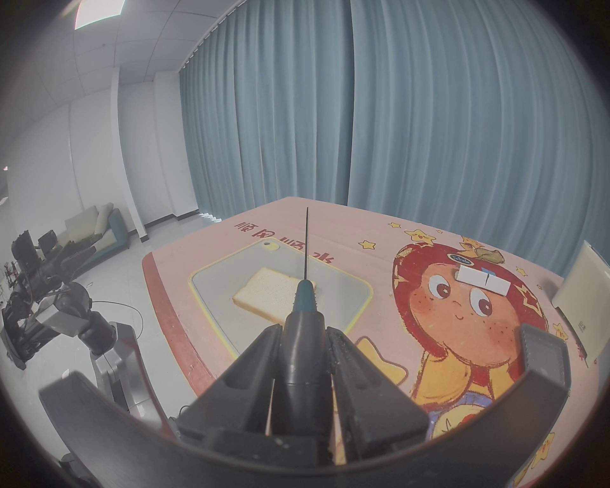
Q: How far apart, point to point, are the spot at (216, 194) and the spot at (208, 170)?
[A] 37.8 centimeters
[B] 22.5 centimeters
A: [A]
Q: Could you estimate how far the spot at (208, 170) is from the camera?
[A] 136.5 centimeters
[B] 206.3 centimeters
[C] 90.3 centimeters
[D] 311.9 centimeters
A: [B]
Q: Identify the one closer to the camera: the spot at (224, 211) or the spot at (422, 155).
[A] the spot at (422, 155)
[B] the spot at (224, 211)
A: [A]
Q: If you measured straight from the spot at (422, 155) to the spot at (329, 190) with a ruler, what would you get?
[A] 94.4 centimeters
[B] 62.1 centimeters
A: [B]
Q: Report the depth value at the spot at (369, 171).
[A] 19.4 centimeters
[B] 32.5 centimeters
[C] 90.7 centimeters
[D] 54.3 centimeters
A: [C]
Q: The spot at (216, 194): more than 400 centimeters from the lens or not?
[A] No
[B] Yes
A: [A]
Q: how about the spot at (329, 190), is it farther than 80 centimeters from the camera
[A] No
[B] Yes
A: [B]
